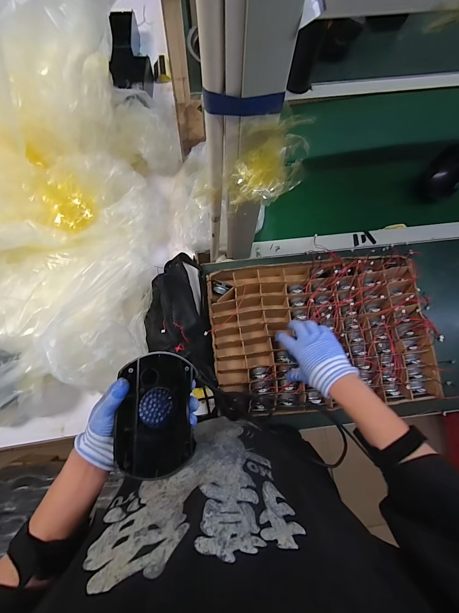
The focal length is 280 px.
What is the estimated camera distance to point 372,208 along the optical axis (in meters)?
0.81

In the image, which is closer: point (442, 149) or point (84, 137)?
point (84, 137)

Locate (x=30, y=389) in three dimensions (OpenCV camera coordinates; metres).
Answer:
(-0.356, 0.148, 0.496)

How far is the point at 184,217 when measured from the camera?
25.64 inches

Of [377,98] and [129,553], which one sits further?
[377,98]

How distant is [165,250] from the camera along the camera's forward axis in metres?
0.66

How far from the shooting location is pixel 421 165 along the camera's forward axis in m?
0.71

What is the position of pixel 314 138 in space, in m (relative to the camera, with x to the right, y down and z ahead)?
(0.265, -0.521, 0.861)

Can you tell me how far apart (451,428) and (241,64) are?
68.26 inches

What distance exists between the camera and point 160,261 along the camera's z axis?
64.6 cm

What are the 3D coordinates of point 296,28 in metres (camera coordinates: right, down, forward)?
(0.049, -0.203, 0.203)

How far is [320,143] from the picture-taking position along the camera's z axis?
861mm

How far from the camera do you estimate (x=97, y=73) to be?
0.53 meters

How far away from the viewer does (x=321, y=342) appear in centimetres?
47.2

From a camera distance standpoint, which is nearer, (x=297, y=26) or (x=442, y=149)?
(x=297, y=26)

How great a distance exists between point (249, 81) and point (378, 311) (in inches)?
20.50

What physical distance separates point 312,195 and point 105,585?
3.231 ft

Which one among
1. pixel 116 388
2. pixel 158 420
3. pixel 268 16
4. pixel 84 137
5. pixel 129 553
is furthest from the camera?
pixel 84 137

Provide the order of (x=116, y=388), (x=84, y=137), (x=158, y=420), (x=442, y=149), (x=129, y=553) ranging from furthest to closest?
(x=442, y=149) > (x=84, y=137) > (x=158, y=420) > (x=116, y=388) > (x=129, y=553)

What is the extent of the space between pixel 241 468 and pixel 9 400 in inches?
17.68

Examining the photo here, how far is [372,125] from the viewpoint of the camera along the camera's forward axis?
0.78 metres

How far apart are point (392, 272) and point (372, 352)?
0.614ft

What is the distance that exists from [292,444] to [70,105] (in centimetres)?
71.7
